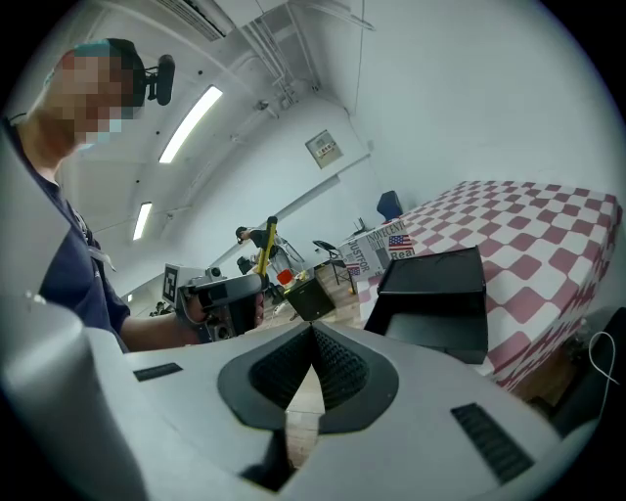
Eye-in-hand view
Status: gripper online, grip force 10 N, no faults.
How far does the point at (x=237, y=182) lie from the point of view of this shot?
2.76m or so.
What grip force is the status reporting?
The reported grip force is 10 N.
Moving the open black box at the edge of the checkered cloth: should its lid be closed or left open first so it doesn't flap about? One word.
Closed
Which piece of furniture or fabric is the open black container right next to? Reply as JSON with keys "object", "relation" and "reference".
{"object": "open black container", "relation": "next to", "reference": "checkered tablecloth"}
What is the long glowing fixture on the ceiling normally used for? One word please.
Lighting
distance camera the black box at (x=434, y=285)
It's 0.26m away.
What's farther from the viewpoint: the point at (x=321, y=287) or the spot at (x=377, y=249)?
That would be the point at (x=321, y=287).
